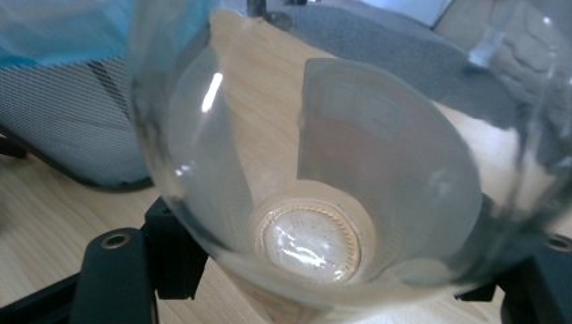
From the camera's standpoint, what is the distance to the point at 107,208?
0.307 m

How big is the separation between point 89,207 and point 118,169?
58mm

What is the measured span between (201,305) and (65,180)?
21.7cm

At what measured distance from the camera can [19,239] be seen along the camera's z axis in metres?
0.291

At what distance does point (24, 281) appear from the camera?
26.9 cm

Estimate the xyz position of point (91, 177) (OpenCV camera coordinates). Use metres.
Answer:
(-0.201, 0.016, 0.301)

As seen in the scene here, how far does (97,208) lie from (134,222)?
0.046 metres

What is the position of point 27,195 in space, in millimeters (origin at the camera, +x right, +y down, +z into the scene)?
(-283, 37, 319)

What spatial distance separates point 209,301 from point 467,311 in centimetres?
22.0

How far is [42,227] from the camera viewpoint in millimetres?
298

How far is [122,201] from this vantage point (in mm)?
311

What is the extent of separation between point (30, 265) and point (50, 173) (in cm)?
10.6

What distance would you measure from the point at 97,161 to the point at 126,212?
0.061 metres

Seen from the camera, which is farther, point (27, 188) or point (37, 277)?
point (27, 188)

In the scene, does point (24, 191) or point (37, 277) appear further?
point (24, 191)

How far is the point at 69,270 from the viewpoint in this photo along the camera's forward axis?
0.273 m

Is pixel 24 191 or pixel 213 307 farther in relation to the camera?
pixel 24 191

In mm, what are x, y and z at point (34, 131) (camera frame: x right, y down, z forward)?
(-211, -25, 244)

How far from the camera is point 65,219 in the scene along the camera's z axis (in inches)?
11.89

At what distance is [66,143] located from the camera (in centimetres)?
25.9

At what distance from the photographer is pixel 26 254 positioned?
28.2 centimetres
